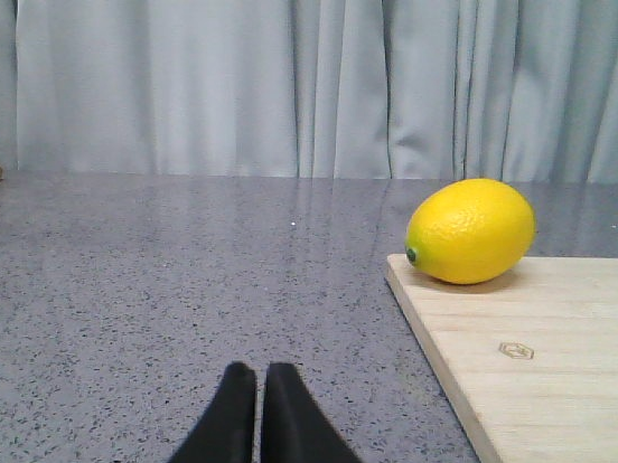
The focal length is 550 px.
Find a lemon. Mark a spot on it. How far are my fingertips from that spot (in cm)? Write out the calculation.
Where the fingertips would meet: pixel (259, 402), depth ~ 11.6 cm
Lemon: pixel (470, 229), depth ~ 33.7 cm
Ahead = object depth - fingertip depth = 33.7 - 11.6 = 22.1 cm
Right of the fingertips ~ 12.8 cm
Down from the fingertips ~ -4.3 cm
Straight-line distance = sqrt(ahead**2 + right**2 + down**2) = sqrt(22.1**2 + 12.8**2 + (-4.3)**2) = 25.9 cm
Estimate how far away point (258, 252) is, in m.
0.471
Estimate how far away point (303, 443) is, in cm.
8.2
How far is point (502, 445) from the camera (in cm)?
22.5
